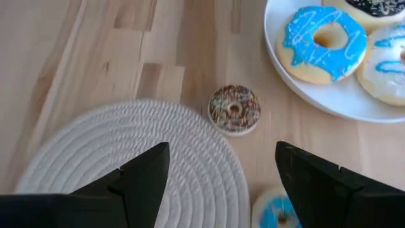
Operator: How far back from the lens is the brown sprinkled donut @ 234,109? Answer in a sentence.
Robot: The camera sees the brown sprinkled donut @ 234,109 at a depth of 19.1 centimetres.
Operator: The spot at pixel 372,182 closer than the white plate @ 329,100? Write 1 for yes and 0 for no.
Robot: 1
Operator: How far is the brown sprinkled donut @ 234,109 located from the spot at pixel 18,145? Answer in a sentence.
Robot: The distance separating the brown sprinkled donut @ 234,109 and the spot at pixel 18,145 is roughly 20.4 centimetres.
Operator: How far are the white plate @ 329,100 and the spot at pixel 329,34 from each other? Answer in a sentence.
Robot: A string stretched from the white plate @ 329,100 to the spot at pixel 329,34 would measure 6.6 centimetres.
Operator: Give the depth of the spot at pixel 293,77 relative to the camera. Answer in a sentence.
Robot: The camera depth at the spot at pixel 293,77 is 20.7 centimetres.
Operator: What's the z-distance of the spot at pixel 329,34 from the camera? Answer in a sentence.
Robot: The spot at pixel 329,34 is at a depth of 20.1 centimetres.
